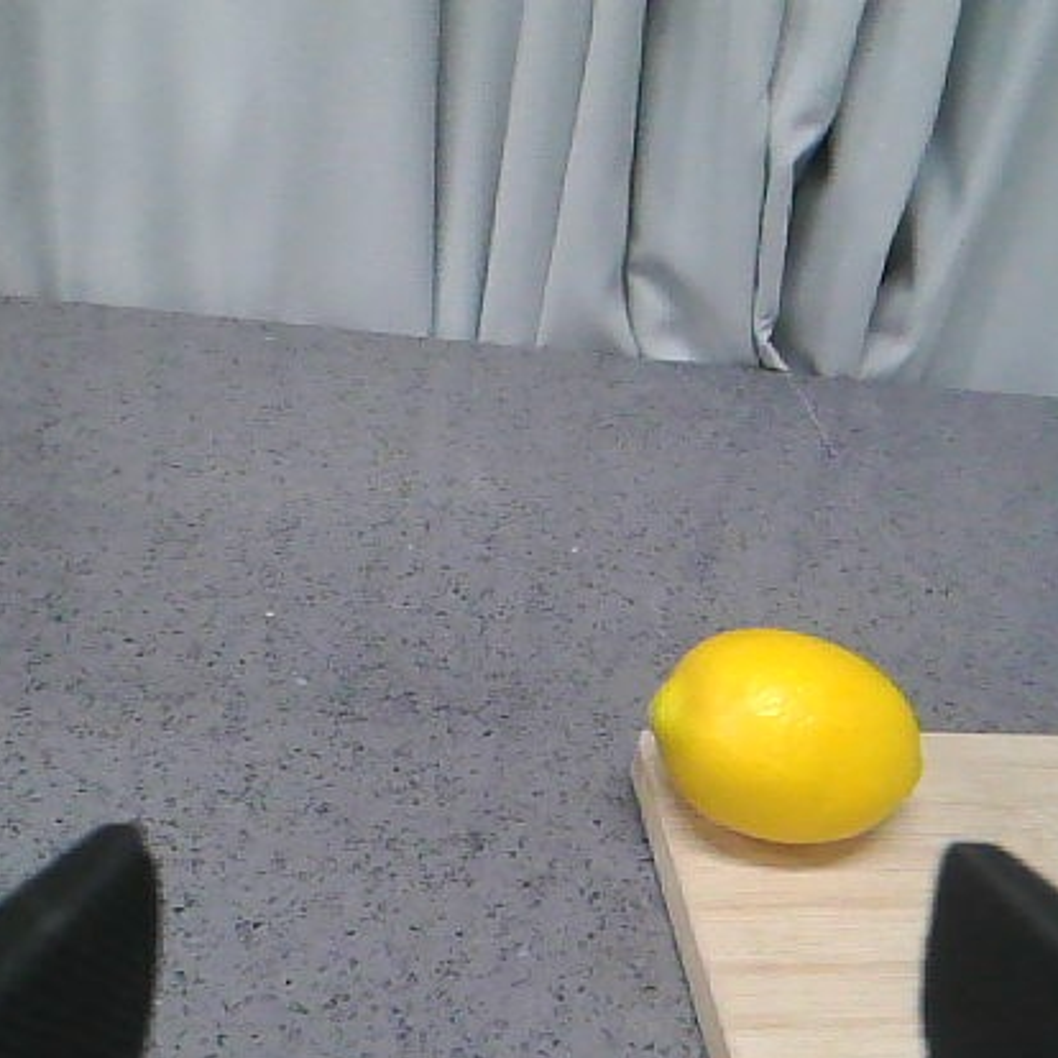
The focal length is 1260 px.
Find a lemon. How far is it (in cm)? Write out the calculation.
Location: (788, 739)
Endpoints: (655, 736), (918, 736)
Size in the image = 918 - 655 = 263 px
Real size: about 7.9 cm
Depth = focal length * real size / size in the image = 1260 * 7.9 / 263 = 37.8 cm
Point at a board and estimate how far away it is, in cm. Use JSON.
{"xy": [798, 939], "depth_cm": 37.1}
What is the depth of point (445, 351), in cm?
68.2
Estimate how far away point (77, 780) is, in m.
0.399
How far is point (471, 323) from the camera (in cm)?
69.9
